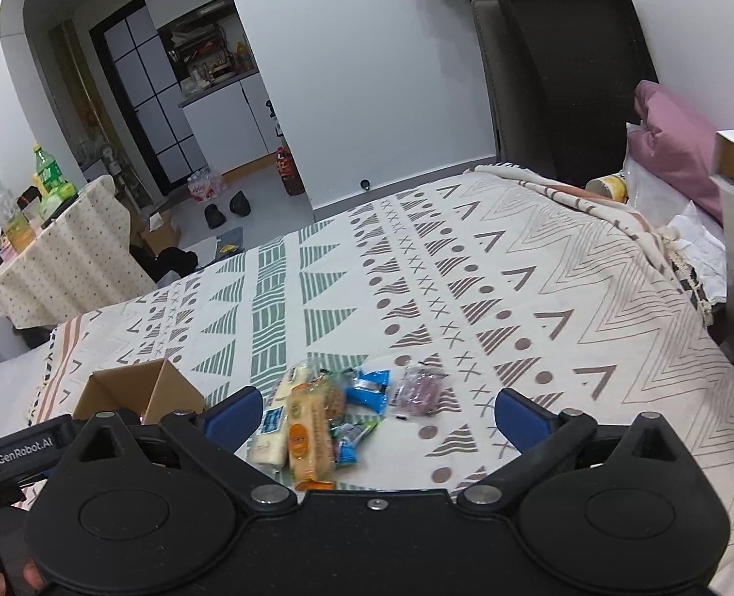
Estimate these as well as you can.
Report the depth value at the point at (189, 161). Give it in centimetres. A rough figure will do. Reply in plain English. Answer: 294 cm from the camera.
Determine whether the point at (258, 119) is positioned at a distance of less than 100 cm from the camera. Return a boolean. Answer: False
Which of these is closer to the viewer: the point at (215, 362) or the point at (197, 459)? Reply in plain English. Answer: Should be the point at (197, 459).
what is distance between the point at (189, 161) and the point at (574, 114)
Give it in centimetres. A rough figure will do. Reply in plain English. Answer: They're about 330 cm apart.
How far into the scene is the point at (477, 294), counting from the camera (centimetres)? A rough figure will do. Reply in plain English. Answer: The depth is 42 cm.
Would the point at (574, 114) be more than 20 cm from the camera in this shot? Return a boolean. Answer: True
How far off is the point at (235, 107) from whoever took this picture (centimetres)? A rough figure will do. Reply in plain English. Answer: 229 cm from the camera.
